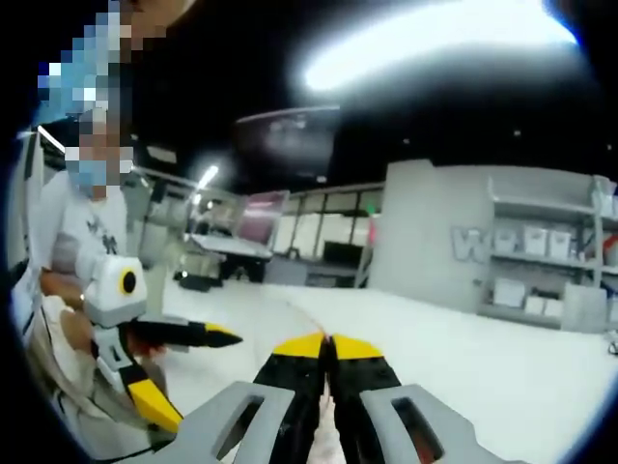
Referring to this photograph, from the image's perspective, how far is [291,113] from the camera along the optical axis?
797 millimetres

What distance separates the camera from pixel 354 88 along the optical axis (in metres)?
2.009

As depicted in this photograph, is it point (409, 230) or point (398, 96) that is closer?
point (398, 96)

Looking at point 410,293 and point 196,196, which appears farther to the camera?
point 196,196

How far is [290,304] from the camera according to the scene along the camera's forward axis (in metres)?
0.635

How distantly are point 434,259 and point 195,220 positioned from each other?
16.295 ft

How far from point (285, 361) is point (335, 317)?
54.8cm

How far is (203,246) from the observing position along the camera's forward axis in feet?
1.951

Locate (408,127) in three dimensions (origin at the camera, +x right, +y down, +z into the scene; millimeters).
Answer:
(1253, -1591, 2423)

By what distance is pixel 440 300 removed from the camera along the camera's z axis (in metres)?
2.153

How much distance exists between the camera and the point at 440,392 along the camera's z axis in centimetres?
21.7

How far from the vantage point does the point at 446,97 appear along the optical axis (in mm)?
1660

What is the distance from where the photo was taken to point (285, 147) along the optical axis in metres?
0.785

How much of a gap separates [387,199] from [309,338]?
3221 mm

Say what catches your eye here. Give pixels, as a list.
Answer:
- pale shirt (68, 251)

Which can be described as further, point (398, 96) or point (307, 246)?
point (307, 246)

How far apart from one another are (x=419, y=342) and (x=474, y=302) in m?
2.093

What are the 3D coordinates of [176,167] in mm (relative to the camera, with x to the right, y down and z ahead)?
(-3625, -1775, 3968)
